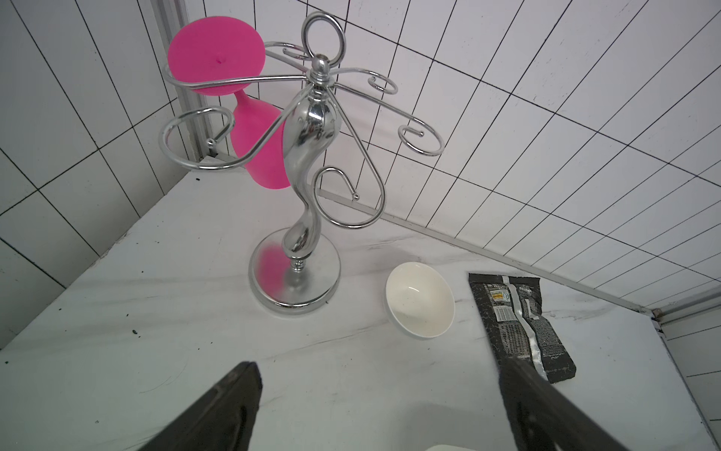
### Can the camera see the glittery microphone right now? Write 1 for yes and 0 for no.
0

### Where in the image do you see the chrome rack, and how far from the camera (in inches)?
(308, 156), 9.7 inches

